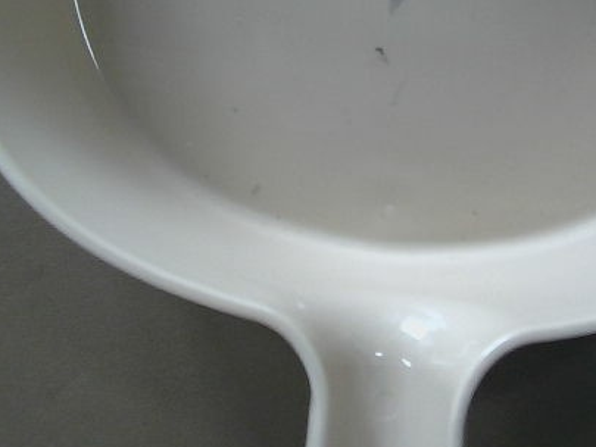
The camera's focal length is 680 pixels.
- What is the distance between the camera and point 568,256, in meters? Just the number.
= 0.181
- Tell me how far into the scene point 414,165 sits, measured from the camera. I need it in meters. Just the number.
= 0.193
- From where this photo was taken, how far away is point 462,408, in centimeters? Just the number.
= 14.2
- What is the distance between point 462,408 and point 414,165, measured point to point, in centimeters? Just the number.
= 7.5
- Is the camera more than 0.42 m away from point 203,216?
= no
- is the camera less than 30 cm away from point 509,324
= yes
